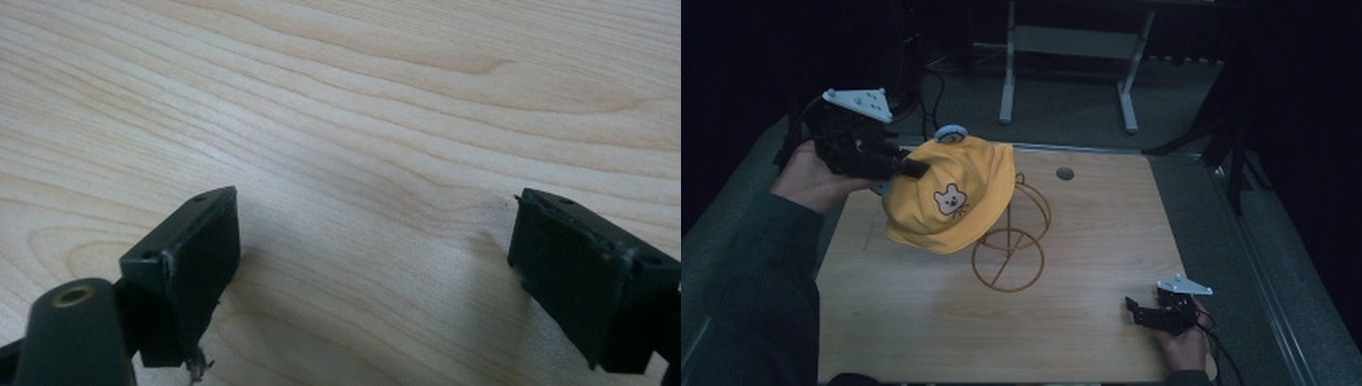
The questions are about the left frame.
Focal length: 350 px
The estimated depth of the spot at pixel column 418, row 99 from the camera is 5 inches.
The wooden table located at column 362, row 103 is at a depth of 5 inches.
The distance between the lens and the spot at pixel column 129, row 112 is 5 inches.
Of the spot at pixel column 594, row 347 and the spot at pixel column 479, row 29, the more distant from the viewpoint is the spot at pixel column 479, row 29.
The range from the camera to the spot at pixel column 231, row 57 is 6 inches.
